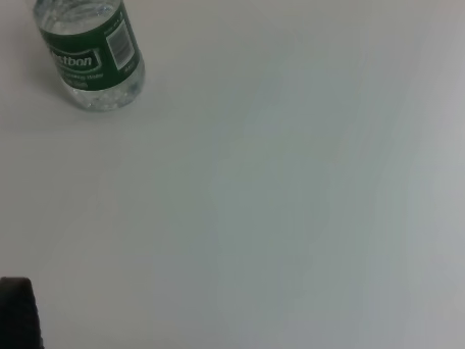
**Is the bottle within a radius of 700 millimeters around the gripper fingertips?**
yes

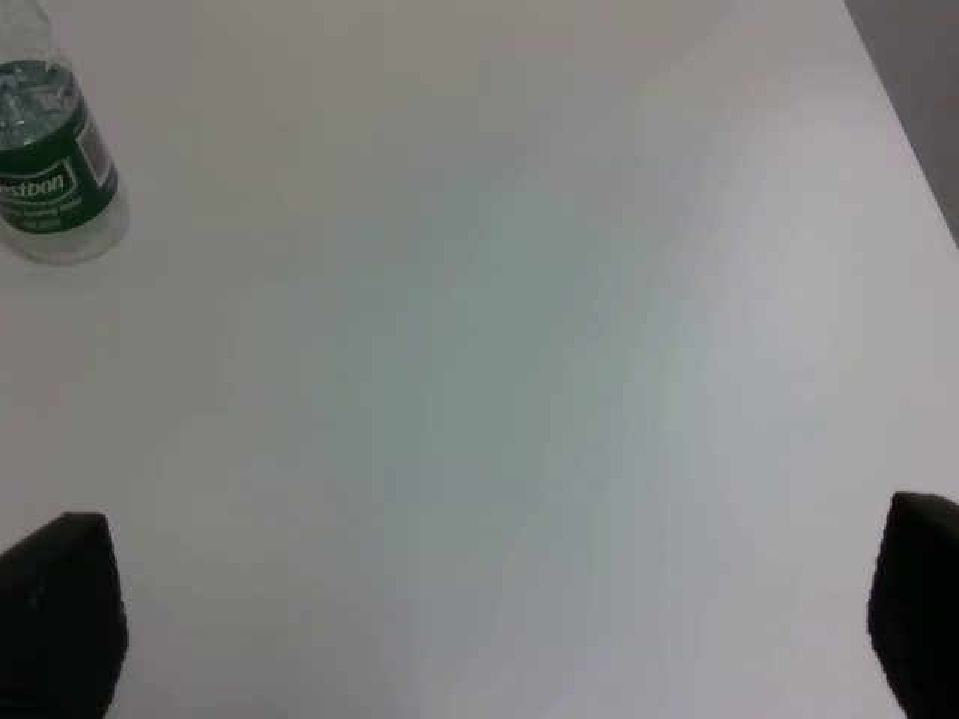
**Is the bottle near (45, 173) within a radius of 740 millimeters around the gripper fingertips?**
yes

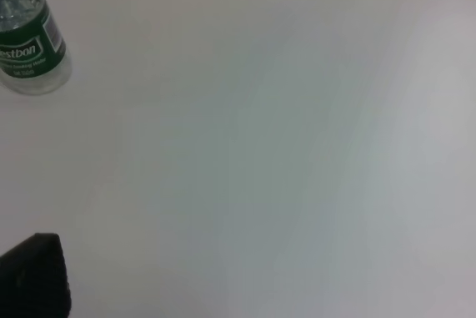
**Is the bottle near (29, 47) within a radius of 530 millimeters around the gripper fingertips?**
yes

